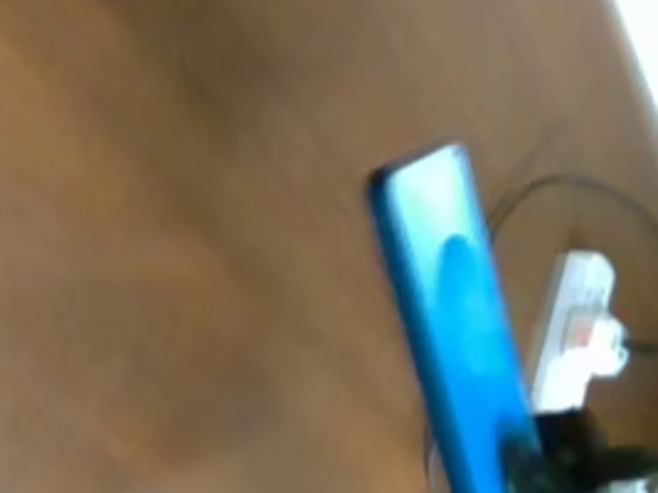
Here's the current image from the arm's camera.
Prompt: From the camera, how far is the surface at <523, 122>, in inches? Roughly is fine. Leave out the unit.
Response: 26

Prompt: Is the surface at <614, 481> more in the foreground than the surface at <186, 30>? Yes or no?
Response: yes

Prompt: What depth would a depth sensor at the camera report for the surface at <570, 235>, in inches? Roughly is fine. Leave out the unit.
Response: 29

